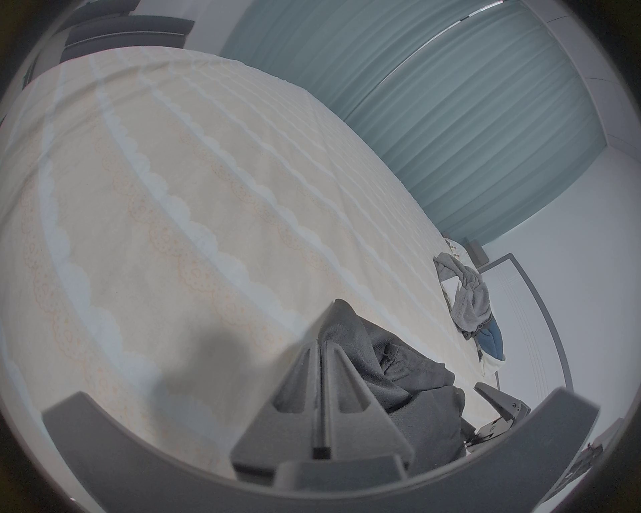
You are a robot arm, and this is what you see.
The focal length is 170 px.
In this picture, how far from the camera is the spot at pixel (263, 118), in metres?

Approx. 0.235 metres.

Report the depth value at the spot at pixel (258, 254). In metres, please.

Approx. 0.119 metres.

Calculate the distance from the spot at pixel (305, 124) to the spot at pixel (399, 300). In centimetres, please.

Approx. 42.5 centimetres.

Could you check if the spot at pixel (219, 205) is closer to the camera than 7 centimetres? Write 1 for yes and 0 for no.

0

